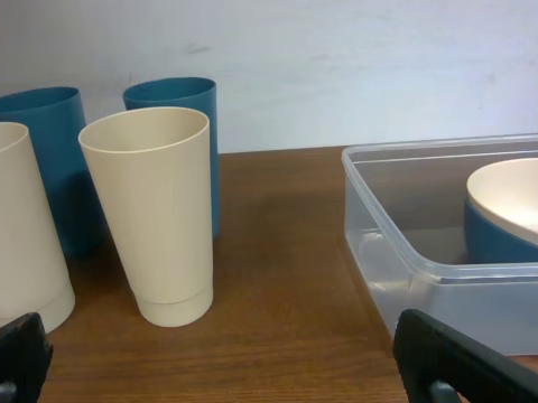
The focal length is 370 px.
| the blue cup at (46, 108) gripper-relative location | left 160 millimetres; up 6 millimetres; forward 257 millimetres |
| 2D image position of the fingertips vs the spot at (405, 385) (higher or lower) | higher |
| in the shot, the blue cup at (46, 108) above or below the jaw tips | above |
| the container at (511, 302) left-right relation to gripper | right |
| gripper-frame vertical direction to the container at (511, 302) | down |
